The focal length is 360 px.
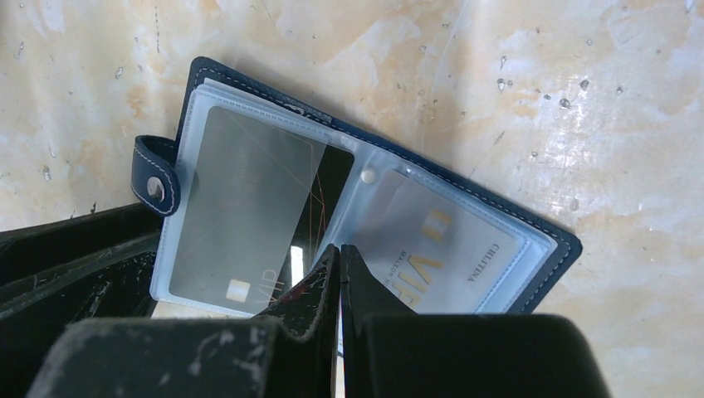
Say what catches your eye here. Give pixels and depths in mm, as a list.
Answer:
- pale card (432, 245): 135 mm
- grey card (241, 207): 140 mm

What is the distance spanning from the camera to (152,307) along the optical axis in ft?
0.53

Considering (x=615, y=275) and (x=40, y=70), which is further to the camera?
(x=40, y=70)

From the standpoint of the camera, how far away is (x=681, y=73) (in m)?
0.11

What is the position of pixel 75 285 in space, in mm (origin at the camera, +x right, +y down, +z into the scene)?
(-101, 31, 129)

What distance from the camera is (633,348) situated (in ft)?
0.44

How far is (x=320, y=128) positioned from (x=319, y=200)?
2.8 cm

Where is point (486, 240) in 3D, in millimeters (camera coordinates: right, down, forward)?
(48, 14, 128)

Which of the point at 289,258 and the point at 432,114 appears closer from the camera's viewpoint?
the point at 432,114

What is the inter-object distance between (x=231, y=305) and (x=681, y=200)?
173 millimetres

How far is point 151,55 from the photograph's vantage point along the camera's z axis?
15.8 centimetres

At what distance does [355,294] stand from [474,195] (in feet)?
0.21

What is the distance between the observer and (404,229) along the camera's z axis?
0.449ft

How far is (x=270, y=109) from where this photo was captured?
0.13m

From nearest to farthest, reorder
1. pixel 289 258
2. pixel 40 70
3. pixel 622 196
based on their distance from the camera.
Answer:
pixel 622 196
pixel 289 258
pixel 40 70

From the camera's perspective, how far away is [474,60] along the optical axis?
12.1 centimetres

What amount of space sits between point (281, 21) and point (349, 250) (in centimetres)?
9.1

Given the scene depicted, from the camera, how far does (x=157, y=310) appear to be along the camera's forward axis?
0.679 feet
